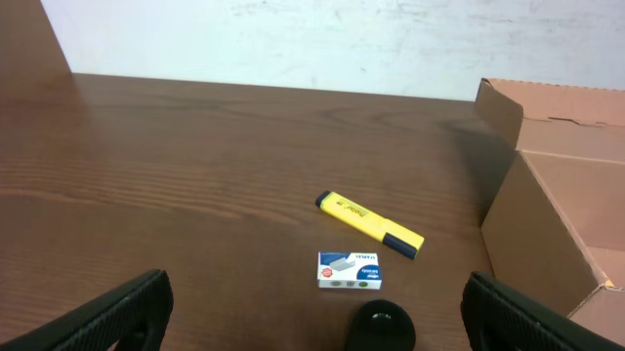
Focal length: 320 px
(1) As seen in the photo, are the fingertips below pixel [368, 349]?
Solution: no
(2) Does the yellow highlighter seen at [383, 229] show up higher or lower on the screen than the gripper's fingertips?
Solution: higher
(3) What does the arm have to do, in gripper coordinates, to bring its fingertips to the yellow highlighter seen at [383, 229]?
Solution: right: 67 mm / down: 110 mm / forward: 184 mm
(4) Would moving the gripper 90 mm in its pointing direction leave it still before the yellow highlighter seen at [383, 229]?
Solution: yes
